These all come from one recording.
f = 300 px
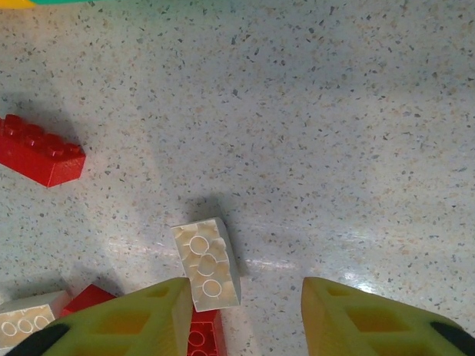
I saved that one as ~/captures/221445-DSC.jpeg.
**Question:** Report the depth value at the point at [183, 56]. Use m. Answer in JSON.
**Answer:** {"value_m": 0.196}

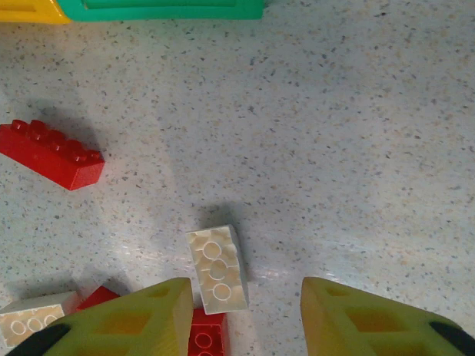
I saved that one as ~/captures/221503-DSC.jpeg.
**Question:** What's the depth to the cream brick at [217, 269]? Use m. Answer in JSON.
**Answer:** {"value_m": 0.212}

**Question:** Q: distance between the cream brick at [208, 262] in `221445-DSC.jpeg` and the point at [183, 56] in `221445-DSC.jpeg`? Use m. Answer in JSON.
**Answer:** {"value_m": 0.137}

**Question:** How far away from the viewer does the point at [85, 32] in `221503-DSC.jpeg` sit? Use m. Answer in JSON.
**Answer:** {"value_m": 0.218}

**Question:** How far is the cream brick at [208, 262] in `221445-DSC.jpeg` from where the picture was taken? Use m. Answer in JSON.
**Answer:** {"value_m": 0.200}

